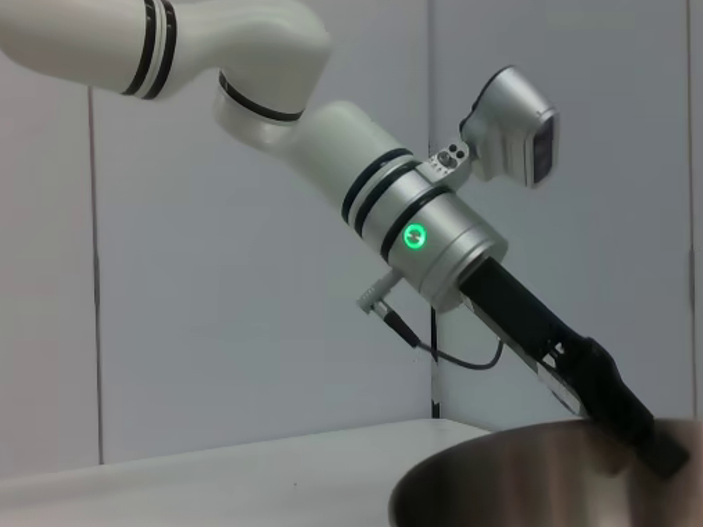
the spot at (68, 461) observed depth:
825 mm
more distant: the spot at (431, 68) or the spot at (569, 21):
the spot at (431, 68)
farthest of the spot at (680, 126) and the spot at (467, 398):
the spot at (467, 398)
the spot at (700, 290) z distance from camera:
693 mm
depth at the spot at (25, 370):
805 mm
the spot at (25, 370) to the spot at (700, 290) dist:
612 mm
